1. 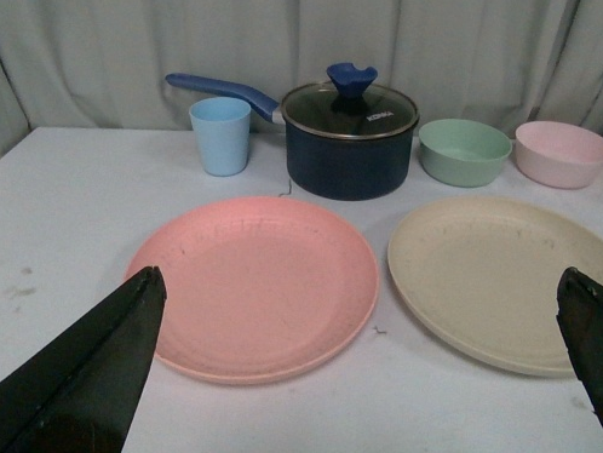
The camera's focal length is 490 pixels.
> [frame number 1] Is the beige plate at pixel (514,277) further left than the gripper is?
no
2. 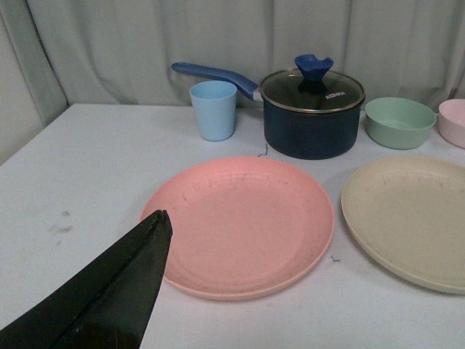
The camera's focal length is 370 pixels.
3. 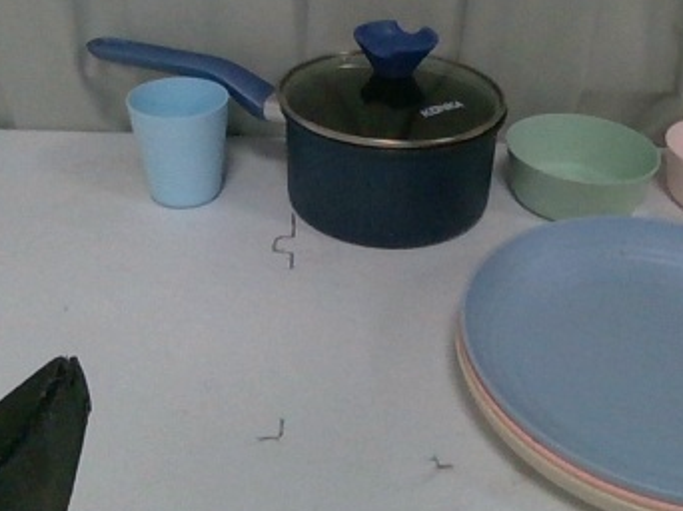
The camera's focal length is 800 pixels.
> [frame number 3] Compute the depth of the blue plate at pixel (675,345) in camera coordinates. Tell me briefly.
Roughly 18.8 inches from the viewpoint.
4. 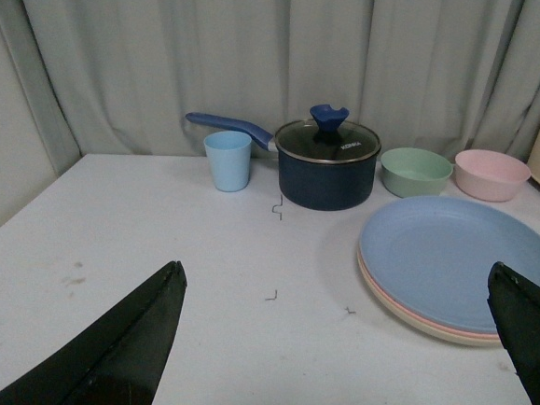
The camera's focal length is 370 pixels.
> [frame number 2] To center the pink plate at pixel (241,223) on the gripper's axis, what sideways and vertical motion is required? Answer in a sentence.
Correction is 2.2 inches to the left and 9.8 inches down.
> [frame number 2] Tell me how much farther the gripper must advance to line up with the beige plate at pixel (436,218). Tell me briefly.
10.7 inches from the fingertips.
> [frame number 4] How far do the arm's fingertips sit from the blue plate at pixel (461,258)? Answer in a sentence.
The fingertips are 17.1 inches from the blue plate at pixel (461,258).
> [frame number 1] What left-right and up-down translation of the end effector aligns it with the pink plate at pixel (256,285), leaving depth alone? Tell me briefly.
About 2.2 inches to the left and 9.8 inches down.
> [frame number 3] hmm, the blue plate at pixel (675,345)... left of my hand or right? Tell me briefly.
Right, no doubt.
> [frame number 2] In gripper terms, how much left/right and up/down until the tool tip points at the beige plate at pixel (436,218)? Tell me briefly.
Approximately 7.5 inches to the right and 9.9 inches down.
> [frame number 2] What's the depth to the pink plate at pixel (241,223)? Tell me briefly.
Close to 17.7 inches.
